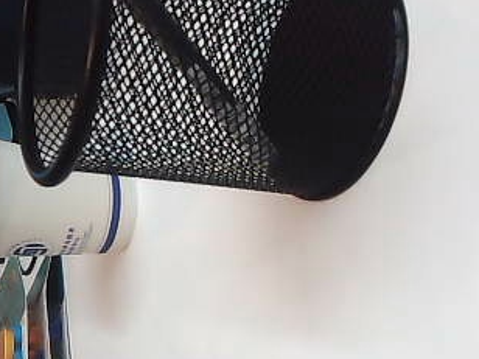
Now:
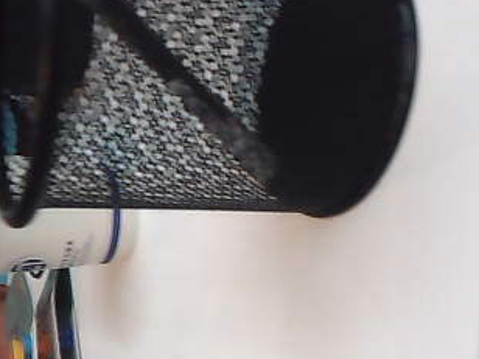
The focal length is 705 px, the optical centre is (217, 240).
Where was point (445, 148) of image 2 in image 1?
[429, 135]
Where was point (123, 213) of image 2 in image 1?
[123, 203]
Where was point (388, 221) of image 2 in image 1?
[376, 201]
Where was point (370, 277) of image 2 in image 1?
[358, 252]
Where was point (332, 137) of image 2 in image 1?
[329, 124]
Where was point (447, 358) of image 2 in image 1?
[424, 318]
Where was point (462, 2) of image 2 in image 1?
[449, 9]
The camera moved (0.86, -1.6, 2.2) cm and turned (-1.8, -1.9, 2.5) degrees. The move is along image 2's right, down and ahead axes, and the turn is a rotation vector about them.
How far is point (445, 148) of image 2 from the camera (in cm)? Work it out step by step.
Match in image 1: (429, 135)
Lens distortion: small
With the camera's turn undone = (429, 135) rotated by (1.8, 1.9, -2.5) degrees = (451, 101)
Parallax in y = 101 − 148 = -47 px
Pixels from centre = 101 − 240 = -139 px
Depth = (focal length × move down − pixels from centre × move ahead) ÷ parallax = (705 × (-1.6) − (-139) × 2.2) ÷ (-47) = (-1128 − (-305.8)) ÷ (-47) = -822.2 ÷ (-47) = 17.5 cm
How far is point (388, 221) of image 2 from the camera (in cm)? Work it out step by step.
Match in image 1: (376, 201)
Lens distortion: small
With the camera's turn undone = (376, 201) rotated by (1.8, 1.9, -2.5) degrees = (399, 171)
Parallax in y = 171 − 221 = -50 px
Pixels from centre = 171 − 240 = -69 px
Depth = (focal length × move down − pixels from centre × move ahead) ÷ parallax = (705 × (-1.6) − (-69) × 2.2) ÷ (-50) = (-1128 − (-151.8)) ÷ (-50) = -976.2 ÷ (-50) = 19.5 cm
